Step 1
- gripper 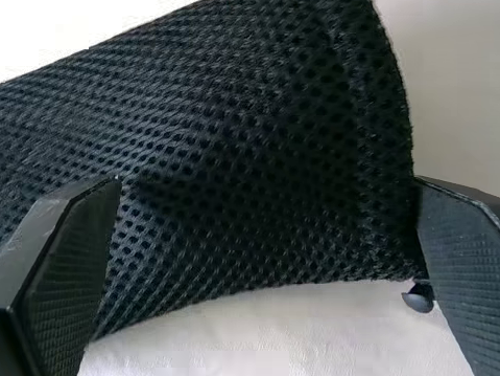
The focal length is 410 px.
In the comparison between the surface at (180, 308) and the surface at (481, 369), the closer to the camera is the surface at (481, 369).
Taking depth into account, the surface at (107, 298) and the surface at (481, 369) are eighty millimetres apart.
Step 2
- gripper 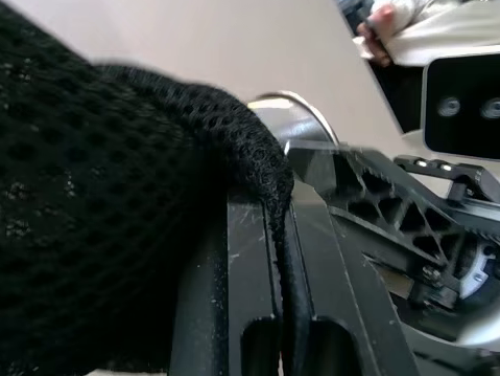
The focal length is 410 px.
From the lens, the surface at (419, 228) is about one hundred twenty-seven millimetres away.
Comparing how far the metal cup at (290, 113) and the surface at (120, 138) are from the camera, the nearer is the surface at (120, 138).
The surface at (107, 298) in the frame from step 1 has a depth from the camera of one hundred two millimetres.
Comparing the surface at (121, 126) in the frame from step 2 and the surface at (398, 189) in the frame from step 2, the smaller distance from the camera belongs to the surface at (121, 126) in the frame from step 2.
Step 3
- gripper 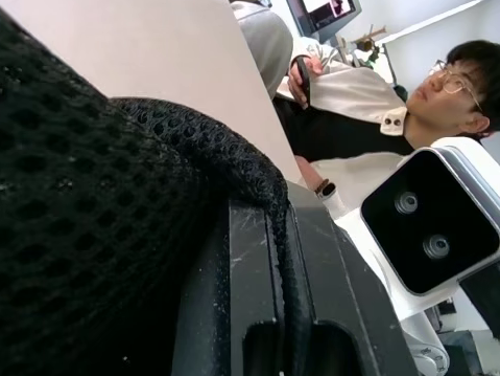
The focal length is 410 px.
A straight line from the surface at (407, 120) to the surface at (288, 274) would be one thousand sixty-five millimetres long.
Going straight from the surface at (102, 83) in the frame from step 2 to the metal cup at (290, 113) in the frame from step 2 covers seventy-six millimetres.
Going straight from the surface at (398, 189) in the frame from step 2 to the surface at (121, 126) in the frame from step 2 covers eighty-eight millimetres.
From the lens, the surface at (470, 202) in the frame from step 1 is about seventy-six millimetres away.
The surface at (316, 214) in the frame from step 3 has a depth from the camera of seventy-five millimetres.
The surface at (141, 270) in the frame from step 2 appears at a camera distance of sixty-nine millimetres.
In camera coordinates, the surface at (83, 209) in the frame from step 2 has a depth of sixty-one millimetres.
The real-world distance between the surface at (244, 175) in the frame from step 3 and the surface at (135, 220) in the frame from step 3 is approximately twenty-one millimetres.
